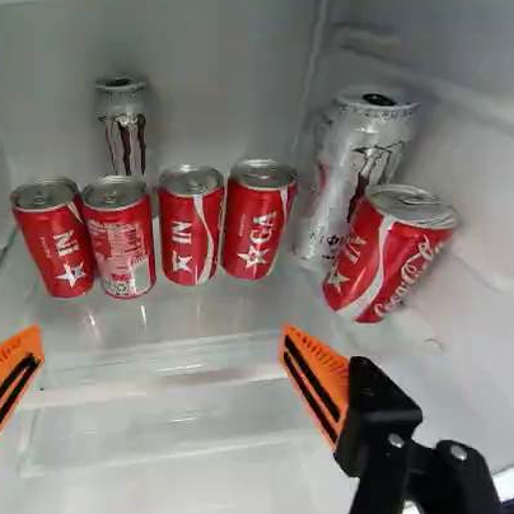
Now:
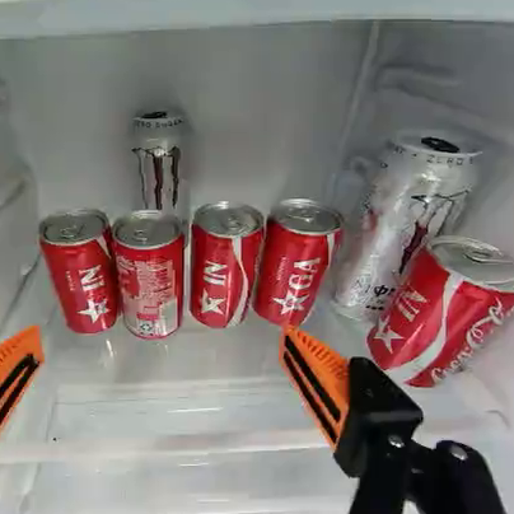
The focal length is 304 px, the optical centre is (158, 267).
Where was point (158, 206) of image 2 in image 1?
[127, 173]
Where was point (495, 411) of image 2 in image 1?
[432, 340]
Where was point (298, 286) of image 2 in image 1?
[259, 241]
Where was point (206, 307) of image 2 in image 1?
[176, 266]
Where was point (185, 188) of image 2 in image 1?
[152, 155]
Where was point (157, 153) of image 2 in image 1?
[122, 120]
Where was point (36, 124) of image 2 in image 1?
[0, 95]
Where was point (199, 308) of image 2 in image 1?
[170, 268]
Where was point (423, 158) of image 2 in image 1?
[362, 113]
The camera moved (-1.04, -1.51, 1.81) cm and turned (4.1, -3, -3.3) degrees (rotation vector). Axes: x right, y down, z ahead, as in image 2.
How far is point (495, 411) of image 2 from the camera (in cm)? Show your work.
In image 1: (432, 340)
Lens distortion: too large to triangulate
Estimated depth ≈ 21.2 cm
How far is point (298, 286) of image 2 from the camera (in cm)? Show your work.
In image 1: (259, 241)
Lens distortion: small
Without the rotation = (259, 241) rotated by (-4.1, 3, 3.3) degrees = (277, 269)
Parallax in x = 277 - 298 = -21 px
Pixels from centre = 277 - 158 = 119 px
Depth = (focal length × move right - pixels from centre × move ahead) / parallax = (304 × (-1.04) - 119 × 1.81) / (-21) = (-316.16 - 215.39) / (-21) = -531.55 / (-21) = 25.3 cm
